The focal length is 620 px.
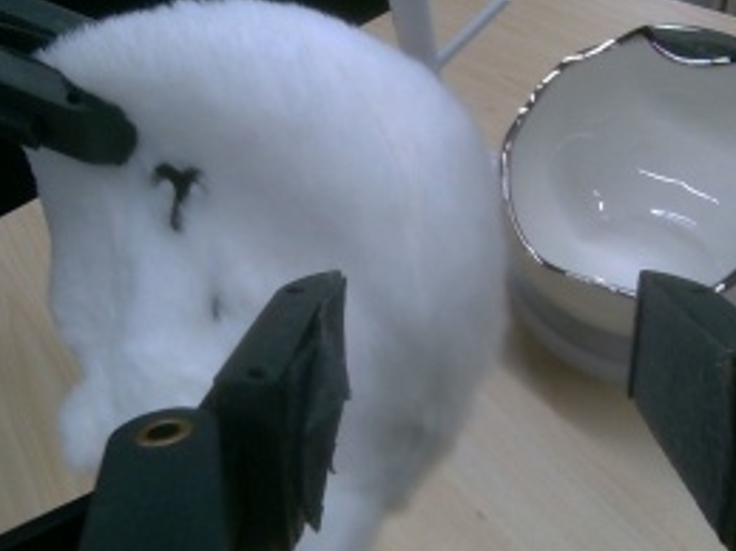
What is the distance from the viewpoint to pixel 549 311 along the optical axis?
288 millimetres

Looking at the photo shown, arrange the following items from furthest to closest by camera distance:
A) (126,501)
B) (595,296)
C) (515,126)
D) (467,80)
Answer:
(467,80)
(515,126)
(595,296)
(126,501)

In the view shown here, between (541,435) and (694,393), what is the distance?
20.0 centimetres

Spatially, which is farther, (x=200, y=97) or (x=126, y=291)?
(x=126, y=291)

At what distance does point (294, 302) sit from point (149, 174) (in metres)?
0.080

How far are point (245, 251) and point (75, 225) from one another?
0.050 m

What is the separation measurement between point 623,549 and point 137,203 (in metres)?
0.209

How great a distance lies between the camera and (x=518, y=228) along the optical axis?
25.2 cm

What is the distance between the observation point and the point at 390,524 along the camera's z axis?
0.256m

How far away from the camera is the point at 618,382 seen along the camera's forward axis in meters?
0.271

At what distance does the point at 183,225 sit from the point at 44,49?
5.1cm

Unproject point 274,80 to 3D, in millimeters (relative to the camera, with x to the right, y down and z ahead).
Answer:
(-19, -40, 131)

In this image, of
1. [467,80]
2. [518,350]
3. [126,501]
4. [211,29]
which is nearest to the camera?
[126,501]

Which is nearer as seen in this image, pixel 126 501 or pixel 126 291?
pixel 126 501

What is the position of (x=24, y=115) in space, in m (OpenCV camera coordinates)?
(-0.077, -0.036, 0.148)

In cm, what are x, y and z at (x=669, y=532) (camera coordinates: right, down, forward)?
(11.6, 10.0, 22.7)

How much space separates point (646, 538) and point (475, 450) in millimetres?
76

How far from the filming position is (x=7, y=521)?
0.984 feet

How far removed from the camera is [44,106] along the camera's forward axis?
0.466ft

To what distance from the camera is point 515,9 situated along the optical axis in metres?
0.526

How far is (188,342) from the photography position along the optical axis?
15.2cm

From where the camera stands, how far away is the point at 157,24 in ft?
0.448

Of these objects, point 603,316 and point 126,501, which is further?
point 603,316
